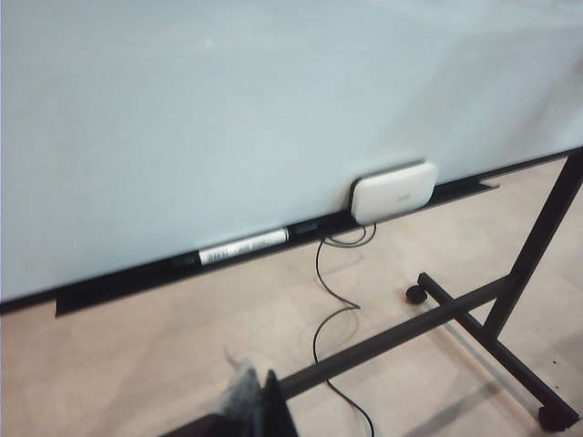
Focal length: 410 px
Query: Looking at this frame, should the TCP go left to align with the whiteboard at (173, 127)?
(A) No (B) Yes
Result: B
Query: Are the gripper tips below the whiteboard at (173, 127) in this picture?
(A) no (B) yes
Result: B
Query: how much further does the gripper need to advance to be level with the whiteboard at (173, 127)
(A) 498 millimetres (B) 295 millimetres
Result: B
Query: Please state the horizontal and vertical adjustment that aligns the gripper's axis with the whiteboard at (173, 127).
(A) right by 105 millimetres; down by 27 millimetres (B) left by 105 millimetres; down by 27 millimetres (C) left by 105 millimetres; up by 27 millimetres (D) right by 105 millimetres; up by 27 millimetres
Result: B
